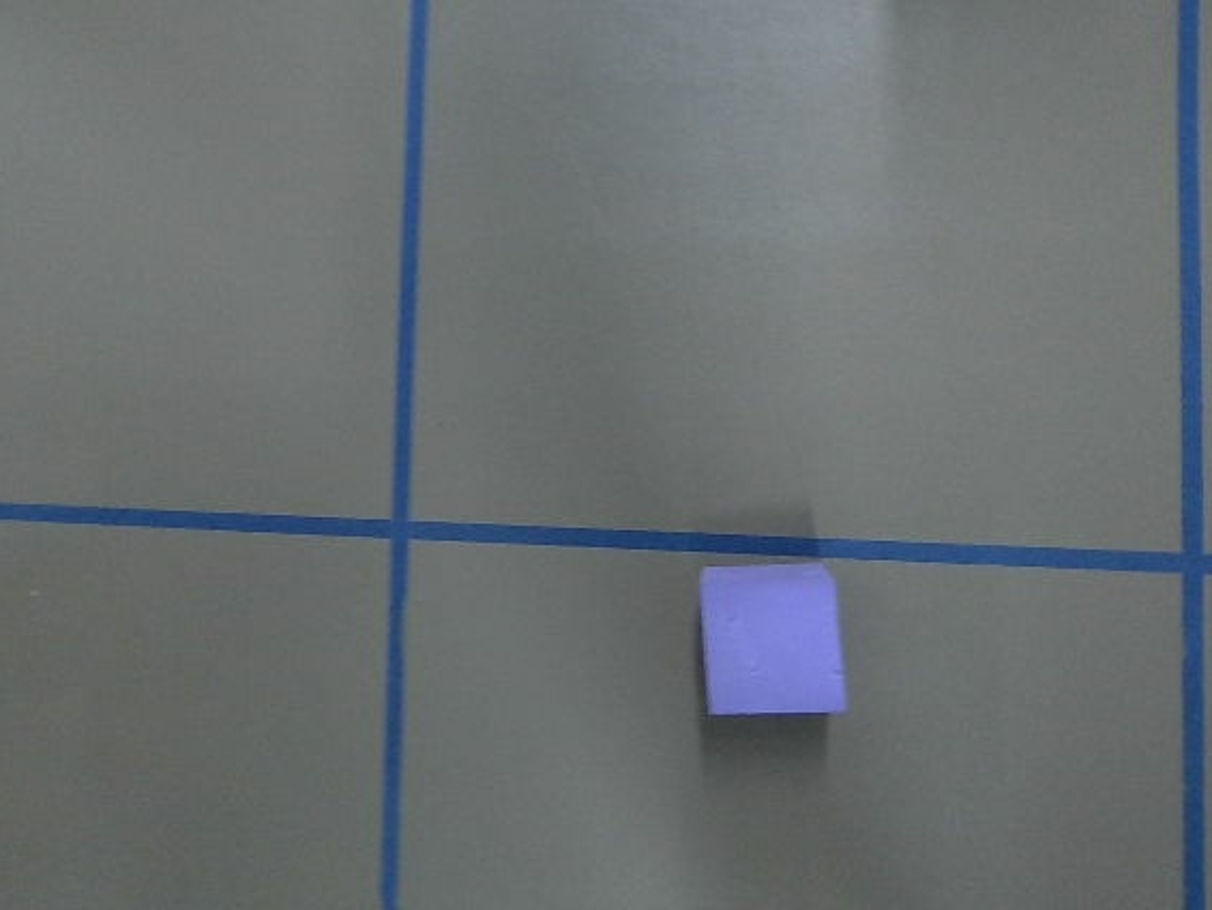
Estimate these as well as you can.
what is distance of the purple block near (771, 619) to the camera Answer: Its depth is about 44.9 cm.
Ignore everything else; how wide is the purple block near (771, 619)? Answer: The purple block near (771, 619): about 6.0 cm.
